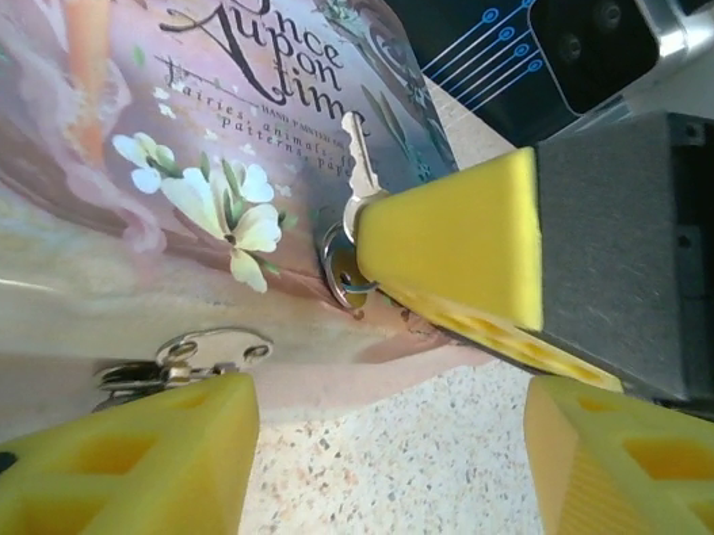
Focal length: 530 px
1. Find the left/right offset of the toothed blade near x=357, y=160 relative to the tips of the gripper. Answer in inches.
0.3 inches to the left
2. Quick one: depth of the toothed blade near x=357, y=160?
[1] 9.6 inches
[2] 4.5 inches
[3] 20.5 inches
2
3. Compute the up-down displacement of the toothed blade near x=357, y=160 from the gripper's pointing axis in the gripper's own frame.
[1] 1.2 inches up
[2] 1.2 inches down
1
